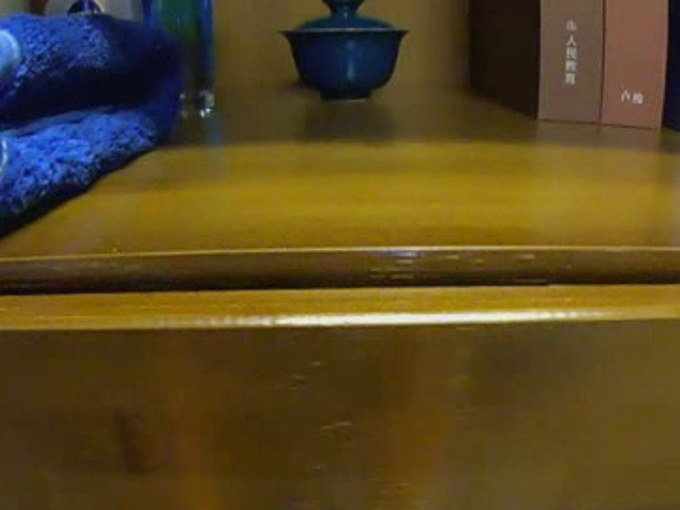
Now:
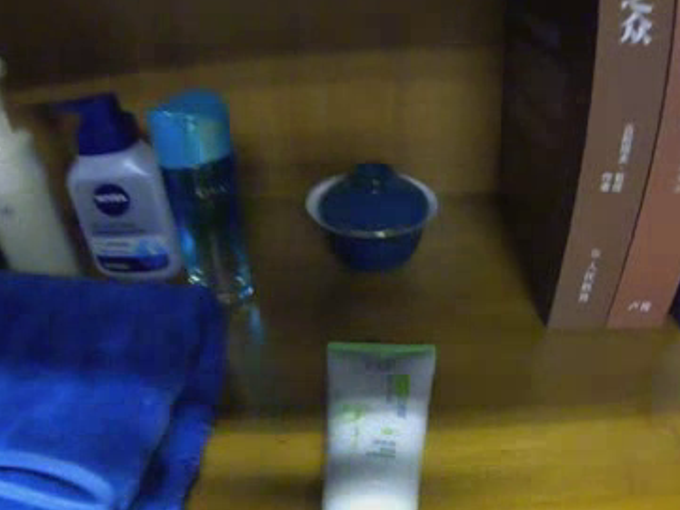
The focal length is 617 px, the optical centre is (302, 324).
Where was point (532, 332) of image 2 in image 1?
[522, 124]
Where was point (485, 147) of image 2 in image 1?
[451, 38]
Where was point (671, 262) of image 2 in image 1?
[651, 61]
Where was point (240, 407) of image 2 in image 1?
[186, 140]
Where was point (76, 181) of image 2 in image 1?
out of view
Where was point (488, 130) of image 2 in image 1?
[453, 22]
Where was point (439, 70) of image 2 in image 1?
out of view
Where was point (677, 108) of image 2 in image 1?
out of view
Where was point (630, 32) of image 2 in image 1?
out of view
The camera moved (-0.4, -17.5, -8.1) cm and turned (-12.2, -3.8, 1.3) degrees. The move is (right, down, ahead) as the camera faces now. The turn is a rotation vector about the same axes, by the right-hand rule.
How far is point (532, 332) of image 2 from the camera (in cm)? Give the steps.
Match in image 1: (522, 124)
Lens distortion: too large to triangulate
Depth by eye ~ 31.4 cm
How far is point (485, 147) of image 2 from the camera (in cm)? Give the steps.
Match in image 1: (451, 38)
Lens distortion: too large to triangulate
Depth by eye ~ 41.0 cm
